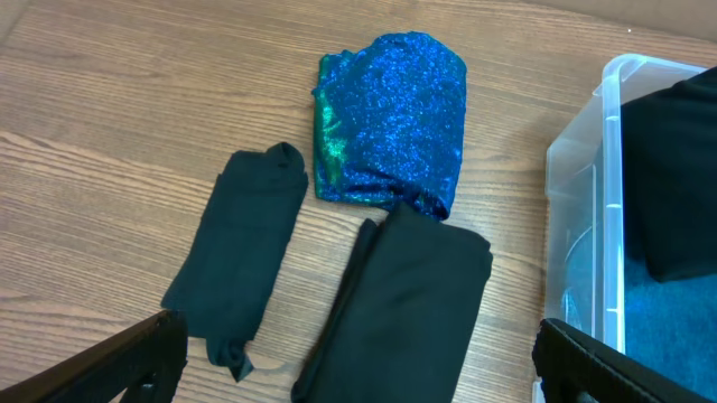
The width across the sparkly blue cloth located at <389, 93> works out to 160 mm.
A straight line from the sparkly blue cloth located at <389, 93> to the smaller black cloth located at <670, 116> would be 253 mm long.
